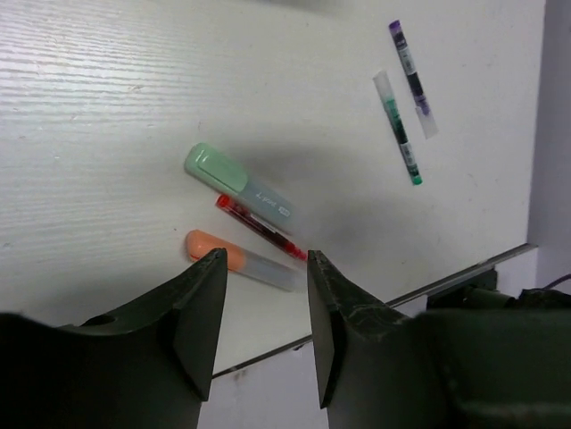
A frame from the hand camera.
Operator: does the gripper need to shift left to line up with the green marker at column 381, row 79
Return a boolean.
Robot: false
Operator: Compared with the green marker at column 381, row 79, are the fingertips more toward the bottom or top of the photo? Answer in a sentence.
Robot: The fingertips are nearer the bottom of the photo than the green marker at column 381, row 79.
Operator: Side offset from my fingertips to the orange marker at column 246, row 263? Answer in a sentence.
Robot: The arm's lateral step to align the jaws with the orange marker at column 246, row 263 is 2.0 cm left.
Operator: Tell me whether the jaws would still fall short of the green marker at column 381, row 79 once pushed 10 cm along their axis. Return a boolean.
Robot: true
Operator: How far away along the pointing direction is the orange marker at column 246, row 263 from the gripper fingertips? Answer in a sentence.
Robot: Depth-wise, along the approach, the orange marker at column 246, row 263 lies in front of the fingers by 6.4 cm.
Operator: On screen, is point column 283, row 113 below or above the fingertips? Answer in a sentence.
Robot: Point column 283, row 113 appears above the fingertips in the image.
